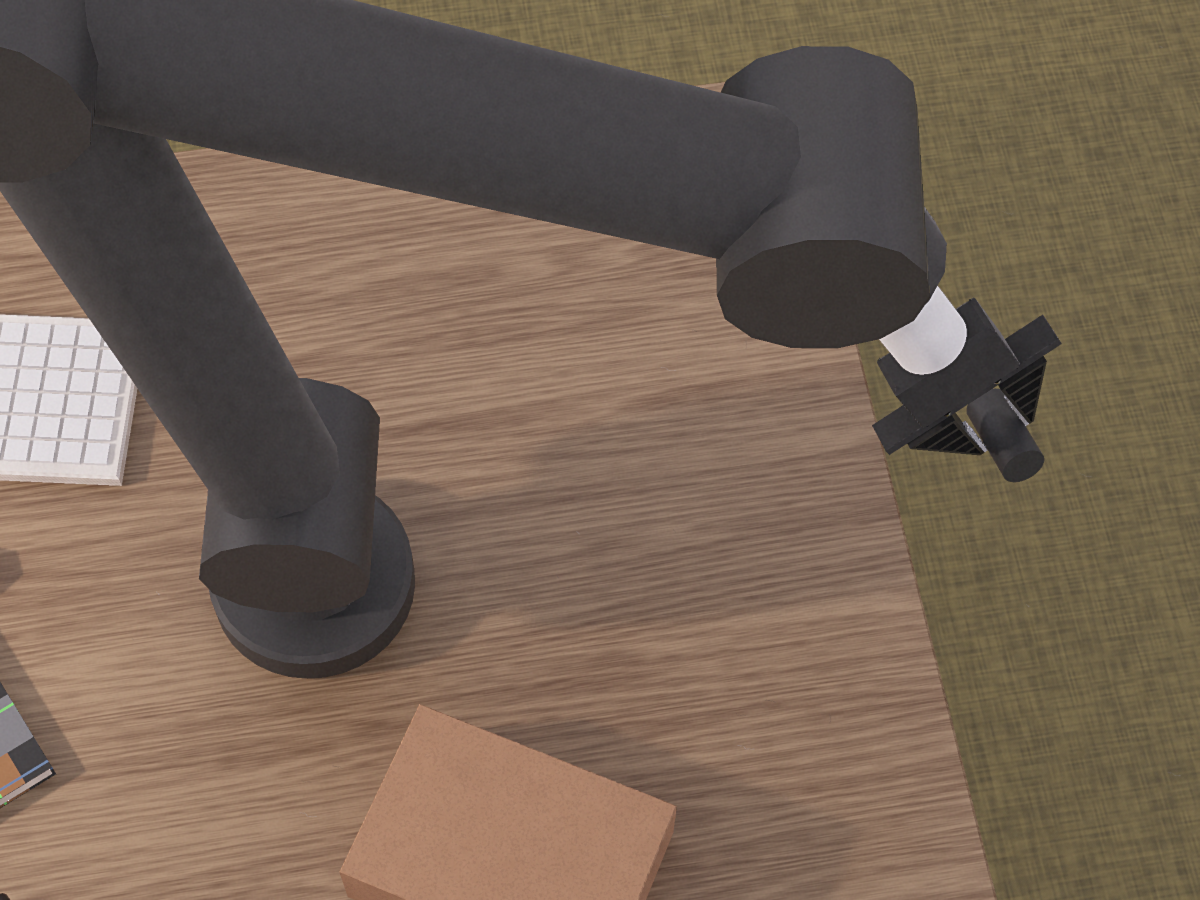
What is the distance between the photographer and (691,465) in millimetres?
1559

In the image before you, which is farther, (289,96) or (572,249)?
(572,249)

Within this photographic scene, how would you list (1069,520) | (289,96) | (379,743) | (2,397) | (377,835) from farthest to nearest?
(1069,520) → (2,397) → (379,743) → (377,835) → (289,96)

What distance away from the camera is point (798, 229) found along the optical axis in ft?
3.435

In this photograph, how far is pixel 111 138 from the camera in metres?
1.000

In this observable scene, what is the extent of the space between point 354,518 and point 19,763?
29.7cm

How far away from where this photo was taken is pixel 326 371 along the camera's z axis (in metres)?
1.591

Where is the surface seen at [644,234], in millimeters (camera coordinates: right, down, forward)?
(22, -105, 1064)

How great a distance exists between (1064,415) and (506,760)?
1219mm

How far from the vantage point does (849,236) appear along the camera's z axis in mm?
1043

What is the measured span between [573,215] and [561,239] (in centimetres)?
60.2

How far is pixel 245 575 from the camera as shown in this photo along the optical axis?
4.442ft

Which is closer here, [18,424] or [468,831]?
[468,831]

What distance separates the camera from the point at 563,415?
1576 mm

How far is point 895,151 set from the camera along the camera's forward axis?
1079mm

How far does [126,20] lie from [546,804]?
2.066 ft

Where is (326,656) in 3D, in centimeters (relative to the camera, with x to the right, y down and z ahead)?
(-18.3, 13.8, 145.3)
